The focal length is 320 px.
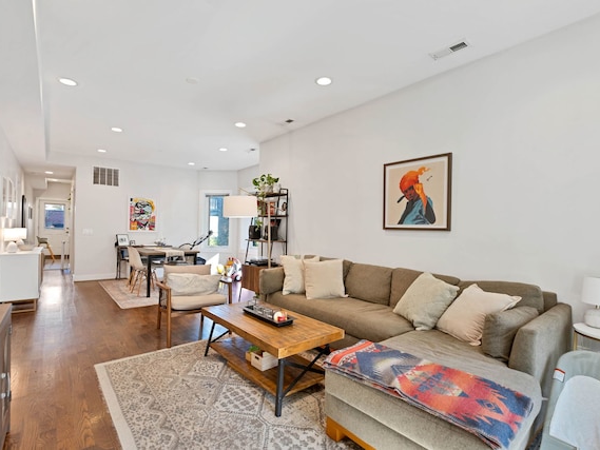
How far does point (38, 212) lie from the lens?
11.1 m

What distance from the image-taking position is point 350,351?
204 centimetres

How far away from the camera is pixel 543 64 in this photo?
2552 millimetres

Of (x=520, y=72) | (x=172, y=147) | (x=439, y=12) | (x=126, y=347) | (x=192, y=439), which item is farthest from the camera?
(x=172, y=147)

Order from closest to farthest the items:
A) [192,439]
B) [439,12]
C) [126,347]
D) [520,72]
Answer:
[192,439]
[439,12]
[520,72]
[126,347]

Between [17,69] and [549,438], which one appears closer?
[549,438]

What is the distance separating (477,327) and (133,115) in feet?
15.5

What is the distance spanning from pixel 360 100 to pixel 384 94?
30 centimetres

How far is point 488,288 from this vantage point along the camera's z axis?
265cm

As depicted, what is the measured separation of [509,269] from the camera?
2.71 m

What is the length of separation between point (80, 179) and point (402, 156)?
22.5 feet

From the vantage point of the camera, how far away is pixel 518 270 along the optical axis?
2.66 meters

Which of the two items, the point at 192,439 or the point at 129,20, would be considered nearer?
the point at 192,439

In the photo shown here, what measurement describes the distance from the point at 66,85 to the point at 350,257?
12.4ft

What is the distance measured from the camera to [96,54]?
9.23ft

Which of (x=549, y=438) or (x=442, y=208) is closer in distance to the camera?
(x=549, y=438)

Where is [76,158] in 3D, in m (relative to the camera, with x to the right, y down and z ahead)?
(-4.86, -1.44, 6.88)

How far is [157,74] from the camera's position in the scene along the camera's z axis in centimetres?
318

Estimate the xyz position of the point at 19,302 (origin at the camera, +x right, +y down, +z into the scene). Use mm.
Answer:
(-4190, 1167, 4722)

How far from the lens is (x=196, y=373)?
107 inches

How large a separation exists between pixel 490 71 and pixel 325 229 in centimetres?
252

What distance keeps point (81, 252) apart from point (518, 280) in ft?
25.7

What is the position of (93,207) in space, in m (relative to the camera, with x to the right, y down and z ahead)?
(-4.60, -0.40, 7.05)
